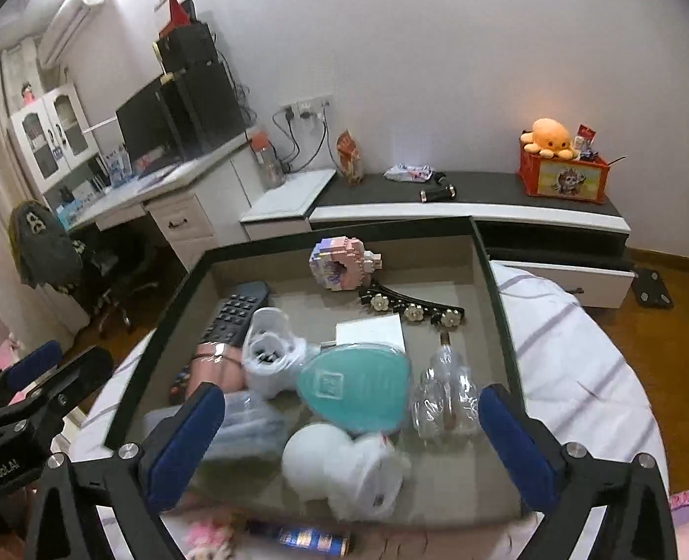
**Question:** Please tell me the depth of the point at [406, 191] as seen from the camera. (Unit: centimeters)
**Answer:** 108.9 cm

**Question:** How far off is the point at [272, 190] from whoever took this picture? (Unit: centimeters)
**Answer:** 131.5 cm

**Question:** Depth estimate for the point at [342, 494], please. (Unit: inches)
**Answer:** 4.7 in

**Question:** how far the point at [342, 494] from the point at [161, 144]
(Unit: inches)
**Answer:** 66.2 in

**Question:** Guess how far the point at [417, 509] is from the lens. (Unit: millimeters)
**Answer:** 137 mm

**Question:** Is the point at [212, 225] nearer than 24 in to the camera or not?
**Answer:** No

